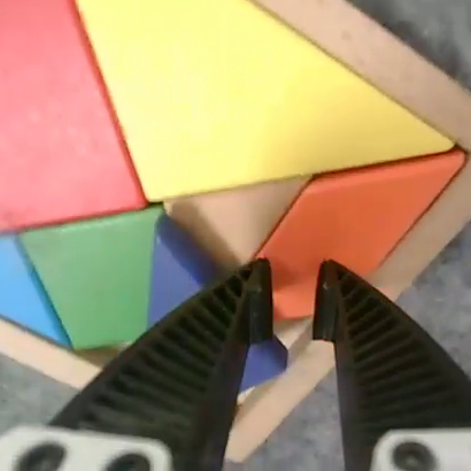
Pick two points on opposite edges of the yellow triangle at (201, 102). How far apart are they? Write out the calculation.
True size: about 4.7 cm
Edges: (144, 186), (264, 11)
Apparent size = sqrt((264 - 144)^2 + (186 - 11)^2) = 212 px
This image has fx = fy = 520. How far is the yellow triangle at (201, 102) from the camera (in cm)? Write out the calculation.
Depth = focal length * true size / apparent size = 520 * 4.7 / 212 = 11.5 cm
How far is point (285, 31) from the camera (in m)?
0.103
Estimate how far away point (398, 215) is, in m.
0.121
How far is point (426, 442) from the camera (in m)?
0.075
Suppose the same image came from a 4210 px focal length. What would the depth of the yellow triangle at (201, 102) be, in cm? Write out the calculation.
Depth = focal length * true size / apparent size = 4210 * 4.7 / 212 = 93.3 cm
